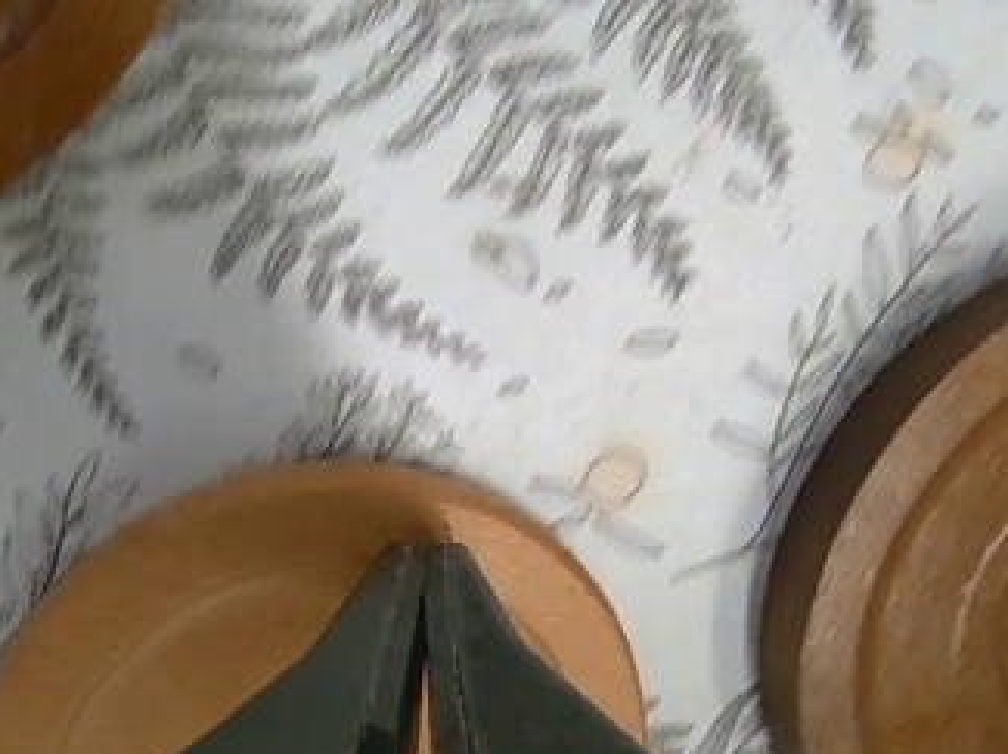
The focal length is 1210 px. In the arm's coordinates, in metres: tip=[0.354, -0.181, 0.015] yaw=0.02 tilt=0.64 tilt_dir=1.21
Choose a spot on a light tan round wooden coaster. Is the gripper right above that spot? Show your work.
Light tan round wooden coaster: at (203, 600)
Spot straight below the gripper: (403, 542)
Offset right in the image ≈ -0.026 m
Offset up in the image ≈ -0.003 m
Image right, in the arm's axes = (cos(yaw), sin(yaw)) = (cos(0.02), sin(0.02)) = (1.000, 0.020)
Image up, in the arm's axes = (-sin(yaw), cos(yaw)) = (-0.020, 1.000)
Move = offset right · image right + offset up · image up = -0.026 · (1.000, 0.020) + (-0.003) · (-0.020, 1.000) = (-0.026, -0.004) m
Goal = tip + move = (0.354, -0.181) + (-0.026, -0.004) = (0.328, -0.185) m
Distance to move = √((-0.026)² + (-0.004)²) = 0.026 m
Lined up (within 0.02 m)? 0.026 ≥ 0.02, so no
